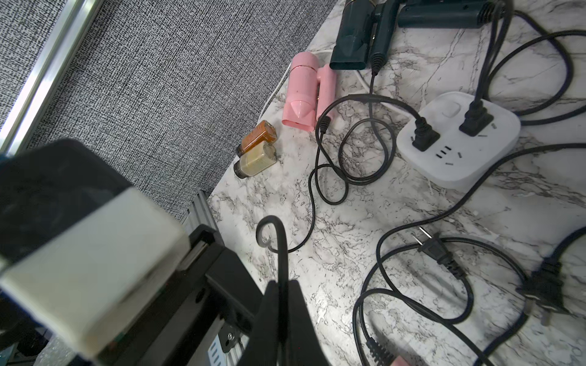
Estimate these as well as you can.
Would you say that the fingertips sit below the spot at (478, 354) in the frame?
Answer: No.
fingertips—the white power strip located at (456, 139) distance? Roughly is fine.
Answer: Distance is 27 cm.
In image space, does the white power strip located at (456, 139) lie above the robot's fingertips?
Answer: Yes.
